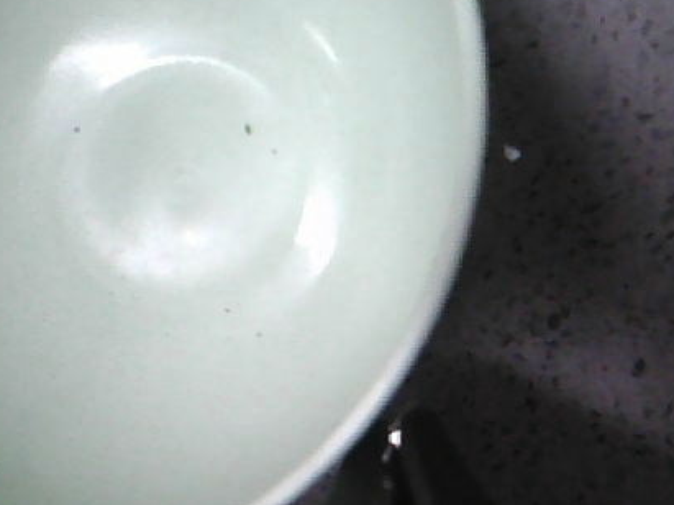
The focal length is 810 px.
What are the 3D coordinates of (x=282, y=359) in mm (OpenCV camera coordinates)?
(-10, 19, 145)

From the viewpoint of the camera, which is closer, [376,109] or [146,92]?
[376,109]

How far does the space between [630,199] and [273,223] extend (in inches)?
2.72

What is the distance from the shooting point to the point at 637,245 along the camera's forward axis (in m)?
0.150

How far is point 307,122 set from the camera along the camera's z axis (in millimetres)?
158

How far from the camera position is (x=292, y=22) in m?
0.154

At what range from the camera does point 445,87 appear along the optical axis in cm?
11.7

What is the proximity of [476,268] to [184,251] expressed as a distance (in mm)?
58

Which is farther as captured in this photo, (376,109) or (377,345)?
(376,109)

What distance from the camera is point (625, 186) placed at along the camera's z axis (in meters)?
0.152

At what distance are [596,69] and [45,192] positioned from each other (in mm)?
112

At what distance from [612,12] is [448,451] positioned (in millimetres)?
100

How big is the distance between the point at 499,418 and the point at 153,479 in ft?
0.210

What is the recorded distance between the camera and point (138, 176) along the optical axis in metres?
0.166

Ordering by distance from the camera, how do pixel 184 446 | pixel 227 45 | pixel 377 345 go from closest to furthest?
1. pixel 377 345
2. pixel 184 446
3. pixel 227 45

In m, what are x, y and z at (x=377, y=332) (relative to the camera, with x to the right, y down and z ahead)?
(0.006, 0.012, 0.124)

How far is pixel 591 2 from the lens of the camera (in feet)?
0.516

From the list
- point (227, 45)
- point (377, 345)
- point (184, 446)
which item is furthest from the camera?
point (227, 45)

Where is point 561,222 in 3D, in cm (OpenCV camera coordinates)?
(4.4, -0.6, 15.4)

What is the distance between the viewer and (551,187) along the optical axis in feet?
0.510

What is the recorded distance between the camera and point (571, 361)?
15.1 cm

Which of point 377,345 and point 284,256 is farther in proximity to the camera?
point 284,256

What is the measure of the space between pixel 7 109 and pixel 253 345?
6.9 cm
